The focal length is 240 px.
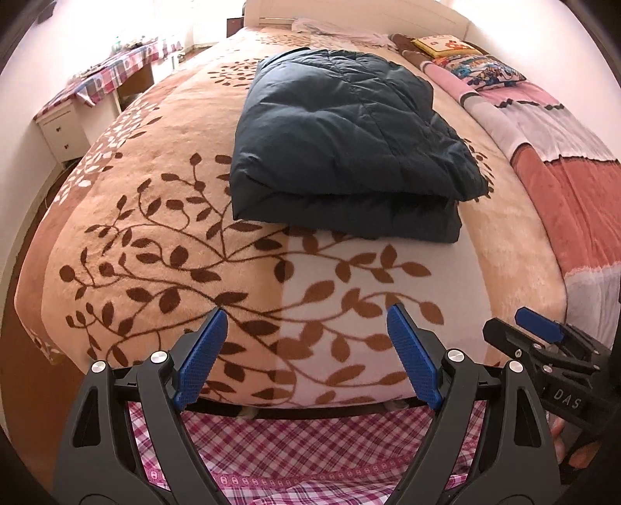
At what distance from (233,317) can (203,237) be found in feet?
0.291

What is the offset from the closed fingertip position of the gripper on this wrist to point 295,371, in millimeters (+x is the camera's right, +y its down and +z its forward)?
(-10, 69, 51)

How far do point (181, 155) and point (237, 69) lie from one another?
0.427 meters

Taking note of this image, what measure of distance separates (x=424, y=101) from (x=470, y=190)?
0.448 feet

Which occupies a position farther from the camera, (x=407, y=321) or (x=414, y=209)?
(x=414, y=209)

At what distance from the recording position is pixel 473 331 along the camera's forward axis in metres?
0.208

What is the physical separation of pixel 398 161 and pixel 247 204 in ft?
0.438

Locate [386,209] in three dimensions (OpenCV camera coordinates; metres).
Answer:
(0.078, -0.038, 0.222)

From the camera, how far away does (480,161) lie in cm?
40.5

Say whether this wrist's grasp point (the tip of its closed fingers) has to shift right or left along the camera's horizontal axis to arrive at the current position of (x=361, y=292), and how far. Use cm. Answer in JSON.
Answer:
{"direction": "right", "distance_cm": 5.1}

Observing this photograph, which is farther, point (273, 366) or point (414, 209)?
point (414, 209)

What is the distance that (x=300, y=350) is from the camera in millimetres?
186

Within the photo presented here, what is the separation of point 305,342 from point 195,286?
0.110 metres

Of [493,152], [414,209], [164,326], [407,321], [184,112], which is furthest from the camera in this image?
[493,152]

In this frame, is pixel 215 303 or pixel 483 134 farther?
pixel 483 134

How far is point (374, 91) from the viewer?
0.198 metres

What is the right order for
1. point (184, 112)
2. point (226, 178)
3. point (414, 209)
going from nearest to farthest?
1. point (414, 209)
2. point (226, 178)
3. point (184, 112)

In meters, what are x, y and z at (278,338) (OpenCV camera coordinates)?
(-0.024, 0.075, 0.187)

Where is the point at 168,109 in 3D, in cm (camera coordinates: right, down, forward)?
(-28.3, -28.3, 36.0)

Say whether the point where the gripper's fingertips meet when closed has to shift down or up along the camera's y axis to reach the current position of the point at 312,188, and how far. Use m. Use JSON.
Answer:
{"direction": "up", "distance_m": 0.084}

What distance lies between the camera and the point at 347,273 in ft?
0.733

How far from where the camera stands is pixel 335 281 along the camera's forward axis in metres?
0.217

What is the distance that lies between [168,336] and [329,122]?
0.761 feet

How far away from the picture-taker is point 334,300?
0.681ft

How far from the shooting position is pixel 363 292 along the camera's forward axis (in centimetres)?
21.5

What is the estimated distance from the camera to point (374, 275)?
0.227m

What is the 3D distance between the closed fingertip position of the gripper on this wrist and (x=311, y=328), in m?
0.071
